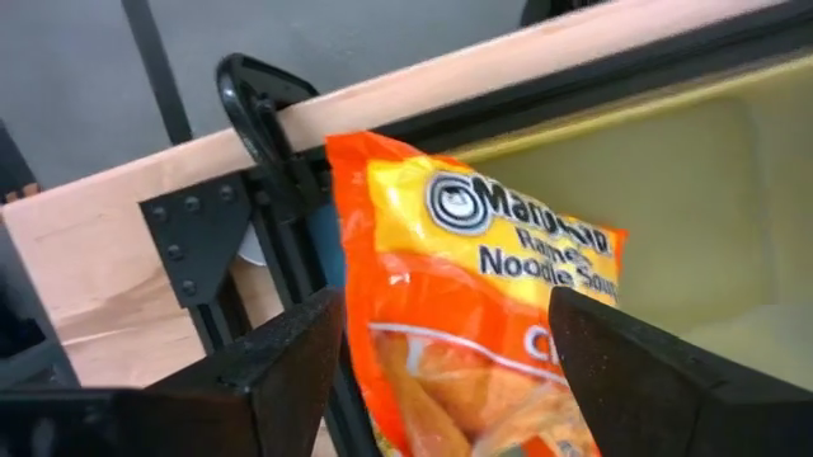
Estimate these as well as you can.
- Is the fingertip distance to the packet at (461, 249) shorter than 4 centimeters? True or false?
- true
